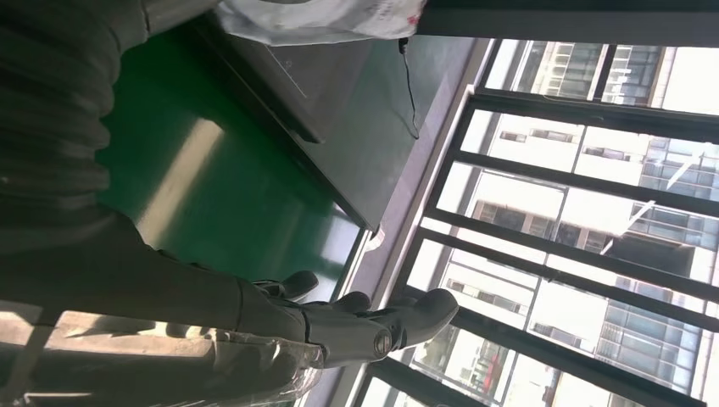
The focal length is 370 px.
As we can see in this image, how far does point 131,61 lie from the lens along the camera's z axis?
0.938ft

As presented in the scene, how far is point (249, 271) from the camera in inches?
19.22

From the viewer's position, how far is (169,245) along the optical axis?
36.4 centimetres

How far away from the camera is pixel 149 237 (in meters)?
0.343
